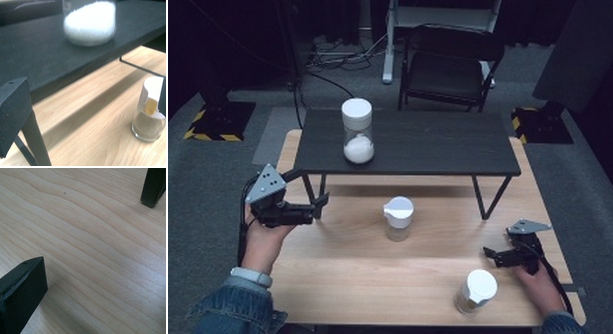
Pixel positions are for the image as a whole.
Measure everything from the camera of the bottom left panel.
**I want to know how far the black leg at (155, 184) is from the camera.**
0.128m

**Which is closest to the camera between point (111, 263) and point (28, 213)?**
Point (111, 263)

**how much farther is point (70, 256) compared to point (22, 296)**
0.069m

